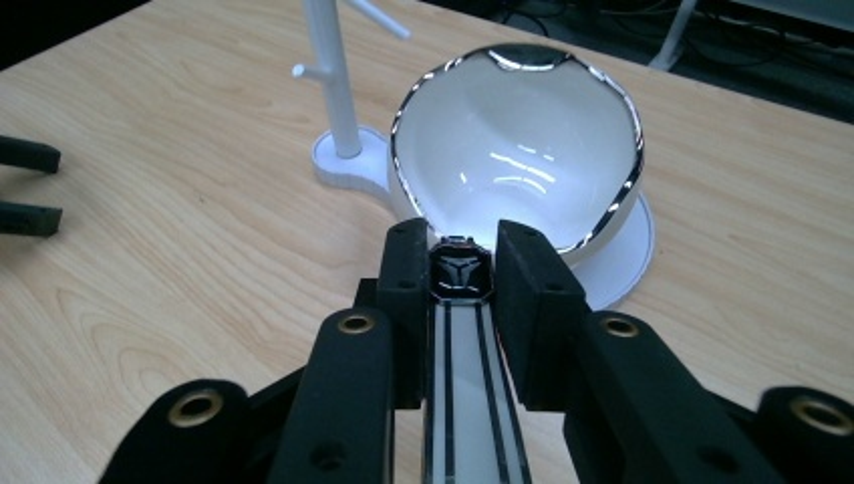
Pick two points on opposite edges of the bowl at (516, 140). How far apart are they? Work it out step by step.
True span ≈ 12.9 cm
Edge pixels: (394, 124), (641, 171)
Span in the image = √((641 - 394)² + (171 - 124)²) = 251 px
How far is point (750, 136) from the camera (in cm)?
35.7
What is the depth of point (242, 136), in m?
0.38
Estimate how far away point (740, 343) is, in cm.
25.1
